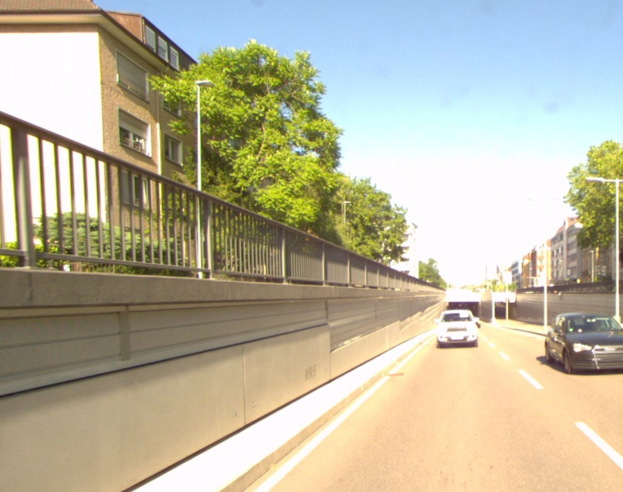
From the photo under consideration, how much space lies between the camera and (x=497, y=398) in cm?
828

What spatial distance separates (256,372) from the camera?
6575 mm

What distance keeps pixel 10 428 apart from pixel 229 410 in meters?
2.73

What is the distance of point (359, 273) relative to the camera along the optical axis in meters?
14.4

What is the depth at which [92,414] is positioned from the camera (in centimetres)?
397

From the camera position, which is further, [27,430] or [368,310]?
[368,310]

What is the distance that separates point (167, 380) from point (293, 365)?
10.8 ft

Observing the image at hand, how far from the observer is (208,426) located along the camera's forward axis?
17.8ft

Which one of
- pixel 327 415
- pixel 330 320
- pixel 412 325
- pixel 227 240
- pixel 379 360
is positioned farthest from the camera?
pixel 412 325

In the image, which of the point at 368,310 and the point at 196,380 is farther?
the point at 368,310

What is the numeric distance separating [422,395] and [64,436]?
22.5 feet

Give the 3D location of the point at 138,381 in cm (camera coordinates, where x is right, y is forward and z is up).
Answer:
(-136, 454, -116)

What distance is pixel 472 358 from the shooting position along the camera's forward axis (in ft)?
51.0

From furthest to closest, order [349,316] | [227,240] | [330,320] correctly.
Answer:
[349,316] → [330,320] → [227,240]

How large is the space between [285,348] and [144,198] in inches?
126

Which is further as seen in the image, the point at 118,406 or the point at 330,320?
the point at 330,320

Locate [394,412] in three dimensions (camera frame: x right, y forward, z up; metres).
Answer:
(1.37, 7.79, -2.78)

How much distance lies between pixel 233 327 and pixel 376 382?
19.4ft

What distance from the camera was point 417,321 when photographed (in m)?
29.2

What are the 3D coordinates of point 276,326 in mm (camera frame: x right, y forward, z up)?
(-426, 7439, -1188)

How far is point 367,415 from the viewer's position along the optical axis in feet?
25.7

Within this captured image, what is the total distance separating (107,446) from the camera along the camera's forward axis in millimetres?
4074

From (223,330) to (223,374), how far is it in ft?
1.61
